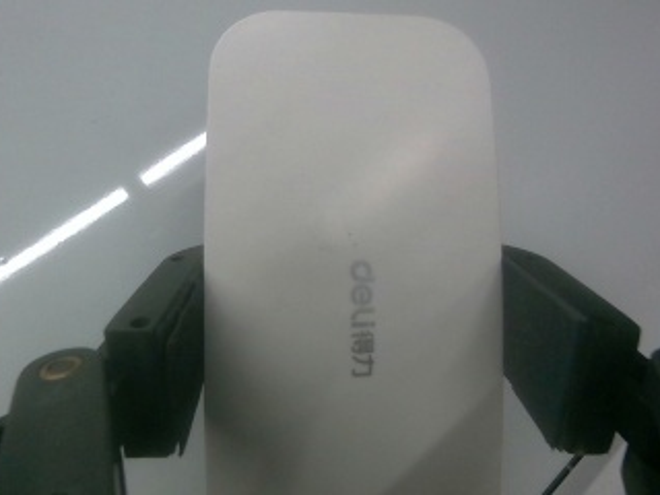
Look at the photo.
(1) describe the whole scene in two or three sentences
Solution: Two dark gripper fingers come in from the left and right, with a white round-cornered object between them that has grey "deli 得力" lettering running down it. Behind it is a shiny pale grey surface. A bright broken streak of reflected light crosses the left side.
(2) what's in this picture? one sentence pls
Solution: A white, rounded rectangular object marked "deli 得力" sits between two dark gripper fingers, in front of a glossy pale surface.
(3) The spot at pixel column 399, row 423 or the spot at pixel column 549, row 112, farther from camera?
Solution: spot at pixel column 549, row 112
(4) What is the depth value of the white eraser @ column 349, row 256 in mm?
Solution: 90
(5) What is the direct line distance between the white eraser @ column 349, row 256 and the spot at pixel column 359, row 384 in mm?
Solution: 25
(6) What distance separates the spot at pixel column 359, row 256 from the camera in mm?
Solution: 91
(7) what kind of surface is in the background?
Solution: a glossy, pale grey surface
